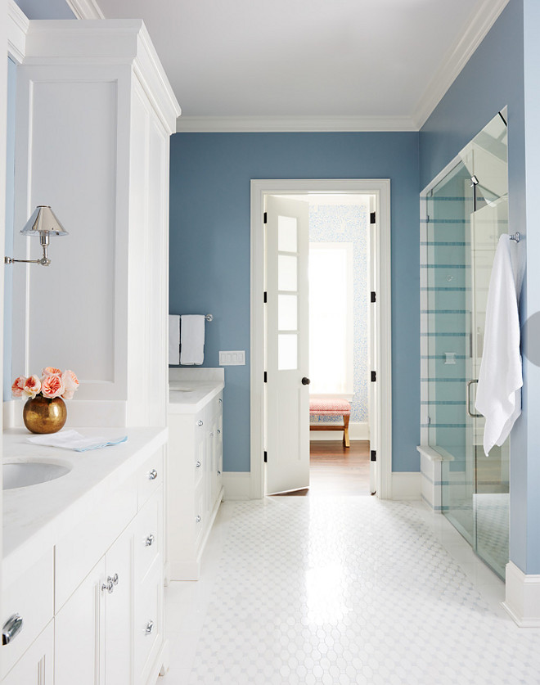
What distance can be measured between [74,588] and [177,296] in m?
2.93

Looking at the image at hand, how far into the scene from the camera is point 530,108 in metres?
2.06

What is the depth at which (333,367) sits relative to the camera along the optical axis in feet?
19.0

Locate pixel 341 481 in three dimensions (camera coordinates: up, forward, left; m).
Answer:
(-1.16, 4.21, -0.60)

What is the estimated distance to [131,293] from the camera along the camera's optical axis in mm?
1770

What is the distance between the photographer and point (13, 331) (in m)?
1.71

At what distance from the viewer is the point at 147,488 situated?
1.56m

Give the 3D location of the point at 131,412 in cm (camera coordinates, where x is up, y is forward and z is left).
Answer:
(-25, 179, 49)

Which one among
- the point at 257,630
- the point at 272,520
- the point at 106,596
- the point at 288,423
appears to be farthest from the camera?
the point at 288,423

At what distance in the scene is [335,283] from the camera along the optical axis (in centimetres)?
582

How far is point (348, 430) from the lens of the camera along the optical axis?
218 inches

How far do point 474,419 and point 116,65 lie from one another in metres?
2.36

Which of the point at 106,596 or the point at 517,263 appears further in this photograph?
the point at 517,263

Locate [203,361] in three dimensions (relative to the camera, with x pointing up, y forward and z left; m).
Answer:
(-0.14, 3.77, 0.50)

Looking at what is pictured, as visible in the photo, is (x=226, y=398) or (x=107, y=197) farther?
(x=226, y=398)

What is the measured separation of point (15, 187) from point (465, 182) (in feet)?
7.60

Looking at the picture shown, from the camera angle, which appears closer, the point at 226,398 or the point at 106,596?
the point at 106,596

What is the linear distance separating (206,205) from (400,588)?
9.26 feet

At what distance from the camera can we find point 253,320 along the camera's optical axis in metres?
3.77

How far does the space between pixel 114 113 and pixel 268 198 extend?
2213mm

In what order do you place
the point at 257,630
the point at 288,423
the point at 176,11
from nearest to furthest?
the point at 257,630, the point at 176,11, the point at 288,423

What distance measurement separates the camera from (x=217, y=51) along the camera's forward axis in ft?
9.34

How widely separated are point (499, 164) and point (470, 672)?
211 centimetres
